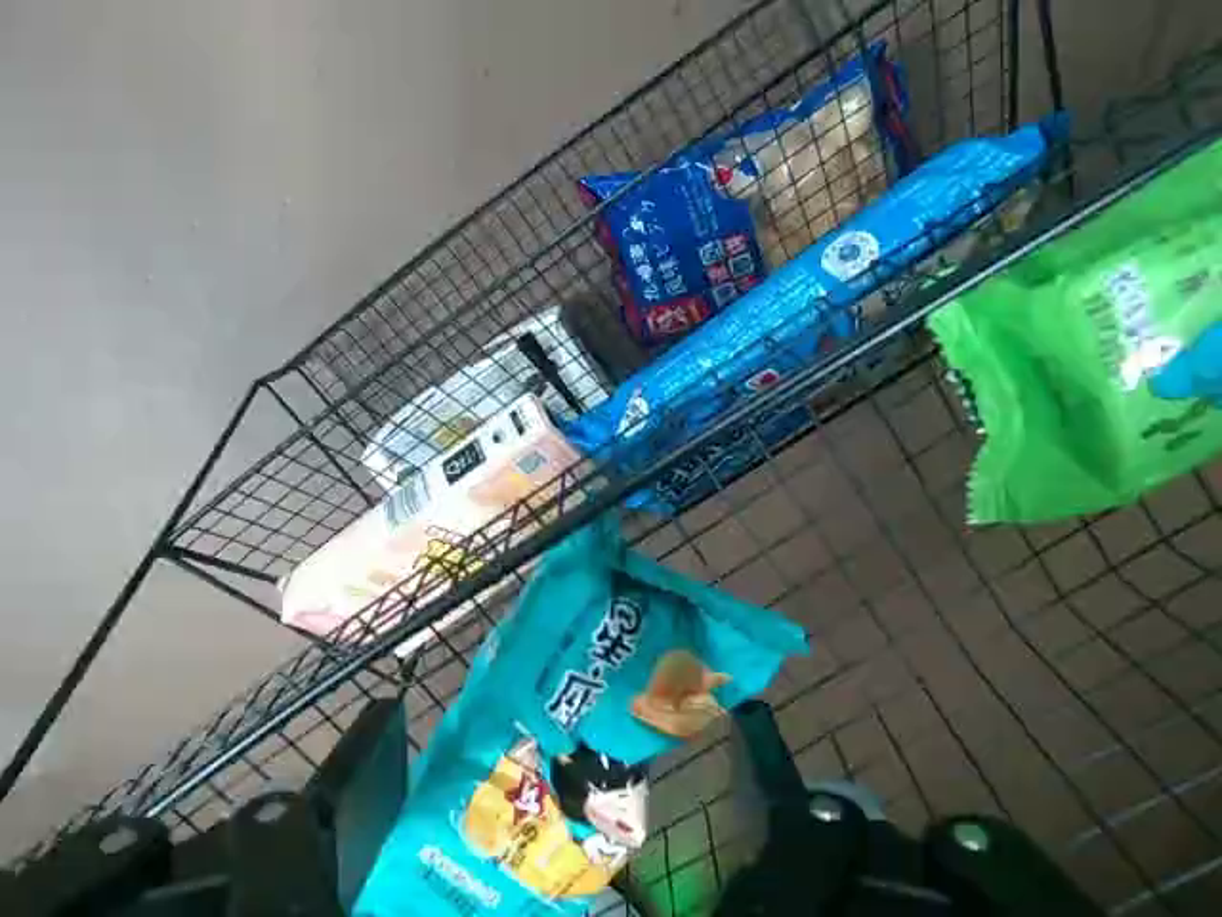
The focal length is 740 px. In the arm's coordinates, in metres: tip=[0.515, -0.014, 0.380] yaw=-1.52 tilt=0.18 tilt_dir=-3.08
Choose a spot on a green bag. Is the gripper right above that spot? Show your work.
Green bag: at (1091, 373)
Going straight down, the gripper lands at: (572, 720)
Error right in the picture ≈ 0.089 m
Error up in the picture ≈ 0.076 m
Picture right, in the arm's axes = (cos(yaw), sin(yaw)) = (cos(-1.52), sin(-1.52)) = (0.051, -0.999)
Picture up, in the arm's axes = (-sin(yaw), cos(yaw)) = (0.999, 0.051)
Move = error right × picture right + error up × picture up = 0.089 × (0.051, -0.999) + 0.076 × (0.999, 0.051) = (0.080, -0.085) m
Target = tip + move = (0.515, -0.014) + (0.080, -0.085) = (0.595, -0.099) m
Length of the move = √(0.080² + (-0.085)²) = 0.117 m
Lined up (within 0.02 m)? 0.117 ≥ 0.02, so no
